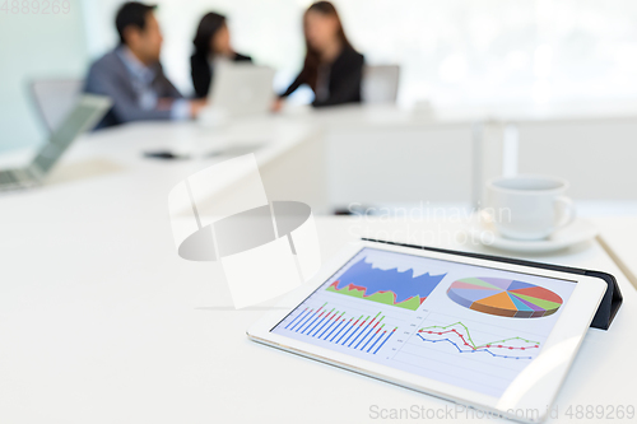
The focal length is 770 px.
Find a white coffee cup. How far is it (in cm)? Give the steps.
Pixel: (529, 205)
Opposite edges: (487, 203), (573, 209)
Apparent span = √((573 − 487)² + (209 − 203)²) = 86 px
True span ≈ 9.1 cm
Depth = focal length × true span / apparent span = 770 × 9.1 / 86 = 81.5 cm
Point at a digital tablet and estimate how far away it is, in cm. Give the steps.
Pixel: (441, 324)
Opposite edges: (255, 324), (581, 339)
Apparent span = √((581 − 255)² + (339 − 324)²) = 326 px
True span ≈ 26.7 cm
Depth = focal length × true span / apparent span = 770 × 26.7 / 326 = 63.1 cm
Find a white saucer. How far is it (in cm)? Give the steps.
Pixel: (540, 245)
Opposite edges: (477, 238), (596, 234)
Apparent span = √((596 − 477)² + (238 − 234)²) = 119 px
True span ≈ 12.7 cm
Depth = focal length × true span / apparent span = 770 × 12.7 / 119 = 82.2 cm
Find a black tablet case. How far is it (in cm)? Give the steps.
Pixel: (604, 306)
Opposite edges: (365, 240), (622, 301)
Apparent span = √((622 − 365)² + (301 − 240)²) = 264 px
True span ≈ 21.6 cm
Depth = focal length × true span / apparent span = 770 × 21.6 / 264 = 63.0 cm
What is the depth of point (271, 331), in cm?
63.6
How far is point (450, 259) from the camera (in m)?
0.73
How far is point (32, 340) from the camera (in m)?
0.66
